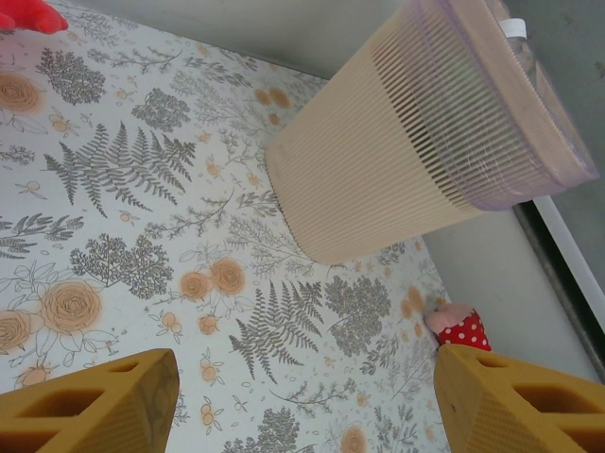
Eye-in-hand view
**Could you estimate how far the spot at (296, 89) is from the camera?
A) 0.450 meters
B) 0.638 meters**
B) 0.638 meters

**Which one is more distant from the lens: the spot at (266, 85) or the spot at (235, 258)?
A) the spot at (266, 85)
B) the spot at (235, 258)**
A) the spot at (266, 85)

**How far from the camera would you say the spot at (198, 63) is?
A) 0.495 meters
B) 0.241 meters**
A) 0.495 meters

**Going by depth from the camera, is the spot at (324, 328) the nearer one relative to the spot at (548, 21)?
A) No
B) Yes**
B) Yes

**If I'm looking through this camera, how far away is the spot at (546, 192)?
A) 0.327 meters
B) 0.199 meters**
A) 0.327 meters

**What distance separates the spot at (548, 21) from the spot at (324, 328)?
A) 0.668 meters
B) 1.864 meters
C) 1.324 meters
D) 0.941 meters**
A) 0.668 meters

**Please compute the straight-line distance between the spot at (235, 258) and the spot at (296, 89).
A) 0.253 meters
B) 0.361 meters
C) 0.516 meters**
B) 0.361 meters

